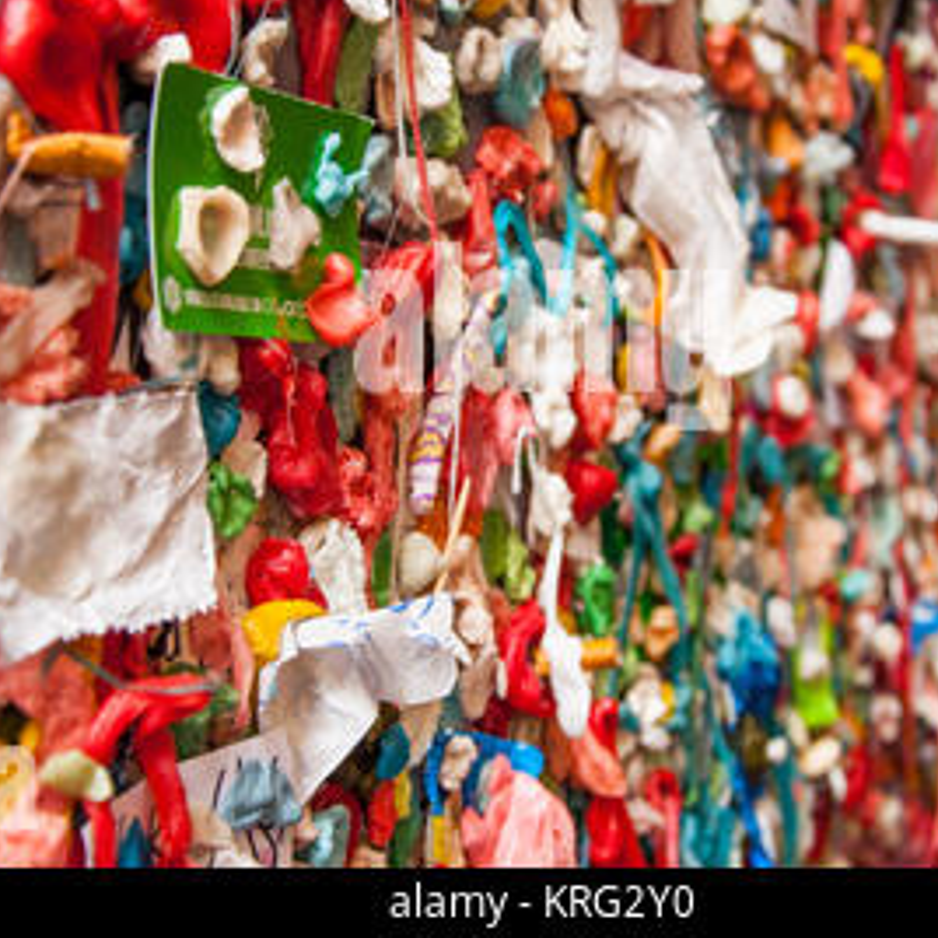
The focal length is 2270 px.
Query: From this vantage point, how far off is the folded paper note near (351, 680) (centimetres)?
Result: approx. 52.1 cm
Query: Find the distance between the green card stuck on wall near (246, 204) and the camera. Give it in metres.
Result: approx. 0.484 m
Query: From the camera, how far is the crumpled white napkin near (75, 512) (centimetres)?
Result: approx. 44.9 cm
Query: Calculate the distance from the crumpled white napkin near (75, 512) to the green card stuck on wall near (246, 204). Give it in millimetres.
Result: approx. 79 mm
